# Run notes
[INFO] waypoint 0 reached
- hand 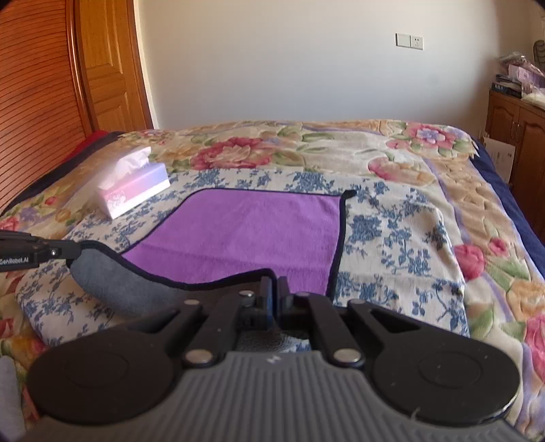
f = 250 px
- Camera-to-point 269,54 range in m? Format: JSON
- {"answer_m": 1.365}
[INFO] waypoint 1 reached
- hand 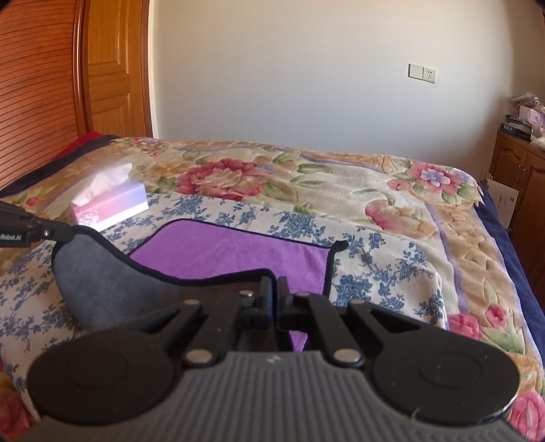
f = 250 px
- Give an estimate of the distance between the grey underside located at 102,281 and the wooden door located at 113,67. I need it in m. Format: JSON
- {"answer_m": 1.836}
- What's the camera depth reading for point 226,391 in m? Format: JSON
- {"answer_m": 0.044}
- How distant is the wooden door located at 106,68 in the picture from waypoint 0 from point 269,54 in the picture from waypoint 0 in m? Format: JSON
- {"answer_m": 1.185}
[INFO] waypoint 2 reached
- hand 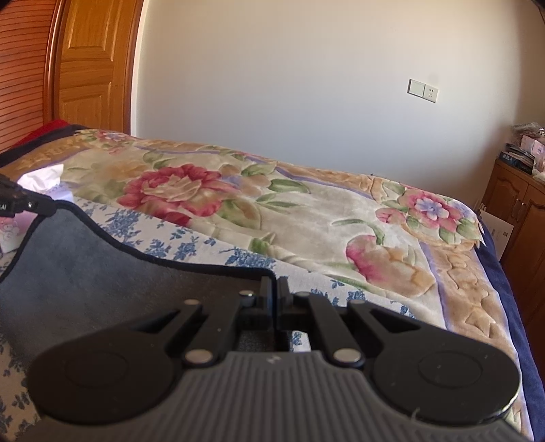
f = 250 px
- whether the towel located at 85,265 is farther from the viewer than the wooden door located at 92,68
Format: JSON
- {"answer": false}
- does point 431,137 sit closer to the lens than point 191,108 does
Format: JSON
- {"answer": true}
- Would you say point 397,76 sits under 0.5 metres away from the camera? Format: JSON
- {"answer": false}
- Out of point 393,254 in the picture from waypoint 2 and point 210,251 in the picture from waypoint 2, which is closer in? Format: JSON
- {"answer": "point 210,251 in the picture from waypoint 2"}
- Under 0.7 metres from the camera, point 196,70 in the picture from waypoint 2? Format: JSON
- {"answer": false}
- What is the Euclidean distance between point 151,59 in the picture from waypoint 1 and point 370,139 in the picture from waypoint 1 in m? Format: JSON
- {"answer_m": 1.779}
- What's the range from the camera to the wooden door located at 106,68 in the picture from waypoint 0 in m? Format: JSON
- {"answer_m": 1.244}
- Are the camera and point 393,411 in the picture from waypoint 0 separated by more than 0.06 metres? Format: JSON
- {"answer": false}
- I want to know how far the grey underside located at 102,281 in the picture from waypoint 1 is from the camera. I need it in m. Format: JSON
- {"answer_m": 0.207}
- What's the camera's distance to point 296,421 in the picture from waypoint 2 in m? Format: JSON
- {"answer_m": 0.036}
